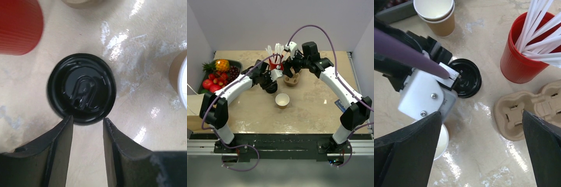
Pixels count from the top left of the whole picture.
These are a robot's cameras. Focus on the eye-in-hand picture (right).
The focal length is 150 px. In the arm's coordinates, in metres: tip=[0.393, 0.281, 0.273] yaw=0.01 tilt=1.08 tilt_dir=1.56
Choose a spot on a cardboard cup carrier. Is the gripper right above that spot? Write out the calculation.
Cardboard cup carrier: at (542, 105)
Going straight down, the gripper lands at: (479, 122)
Error right in the image ≈ 0.138 m
Error up in the image ≈ 0.035 m
Image right, in the arm's axes = (cos(yaw), sin(yaw)) = (cos(0.01), sin(0.01)) = (1.000, 0.010)
Image up, in the arm's axes = (-sin(yaw), cos(yaw)) = (-0.010, 1.000)
Move = error right × image right + error up × image up = 0.138 × (1.000, 0.010) + 0.035 × (-0.010, 1.000) = (0.138, 0.036) m
Target = tip + move = (0.393, 0.281) + (0.138, 0.036) = (0.531, 0.317) m
Distance to move = √(0.138² + 0.036²) = 0.143 m
Lined up (within 0.02 m)? 0.143 ≥ 0.02, so no
